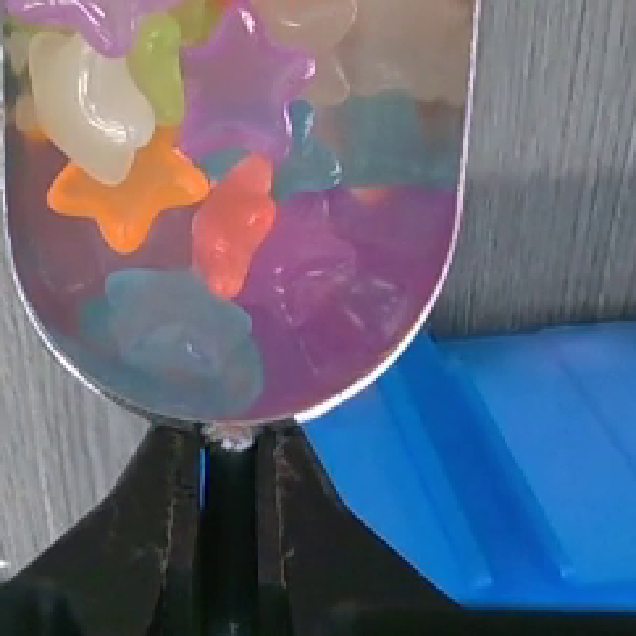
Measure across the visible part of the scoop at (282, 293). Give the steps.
Actual size ~ 5.1 cm
Edges: (22, 293), (437, 293)
Size in the image = 437 - 22 = 415 px
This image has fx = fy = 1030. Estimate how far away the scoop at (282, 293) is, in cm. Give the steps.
Depth = focal length * actual size / size in the image = 1030 * 5.1 / 415 = 12.7 cm
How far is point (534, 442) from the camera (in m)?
0.256
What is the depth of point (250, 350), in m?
0.127
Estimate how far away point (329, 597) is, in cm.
8.1
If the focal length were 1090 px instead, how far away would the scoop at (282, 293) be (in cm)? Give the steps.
Depth = focal length * actual size / size in the image = 1090 * 5.1 / 415 = 13.4 cm
